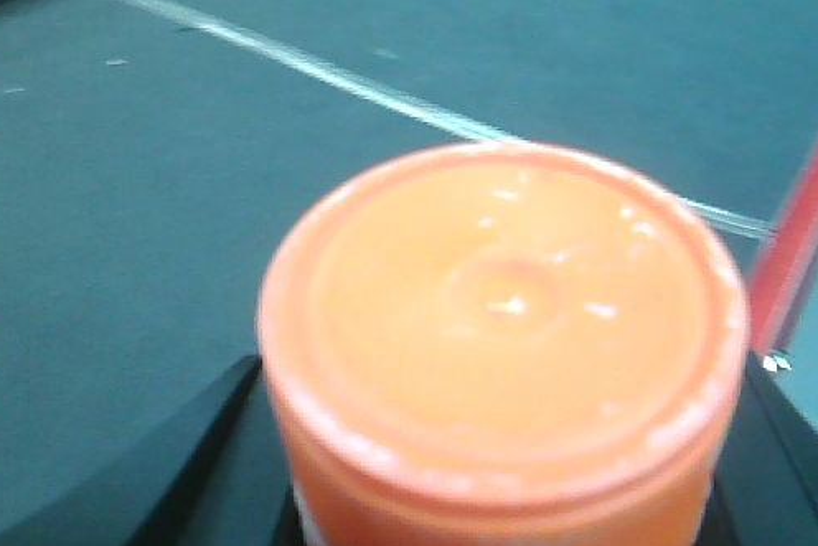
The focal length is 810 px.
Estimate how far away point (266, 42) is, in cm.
86.5
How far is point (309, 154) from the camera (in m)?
0.708
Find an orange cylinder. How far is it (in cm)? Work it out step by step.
Position in the image: (500, 307)
Edge pixels: (266, 374), (741, 374)
Size in pixels = 741 − 266 = 475 px
Actual size ≈ 4.7 cm
Depth = focal length × actual size ÷ size in pixels = 810 × 4.7 ÷ 475 = 8.0 cm
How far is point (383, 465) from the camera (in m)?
0.074
